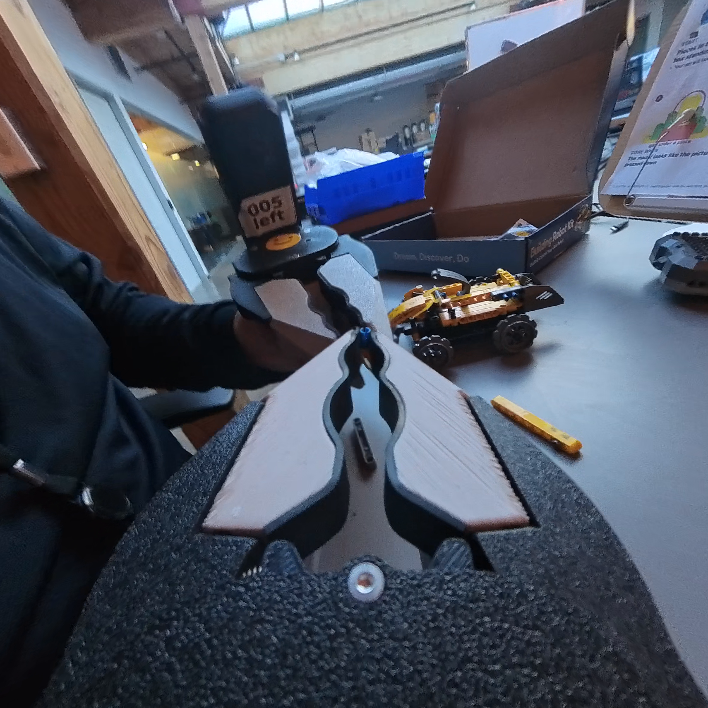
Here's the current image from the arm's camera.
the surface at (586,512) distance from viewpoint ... 6 centimeters
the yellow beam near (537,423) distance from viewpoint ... 23 centimeters
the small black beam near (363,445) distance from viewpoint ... 26 centimeters
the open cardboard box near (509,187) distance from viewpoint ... 64 centimeters
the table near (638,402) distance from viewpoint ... 23 centimeters
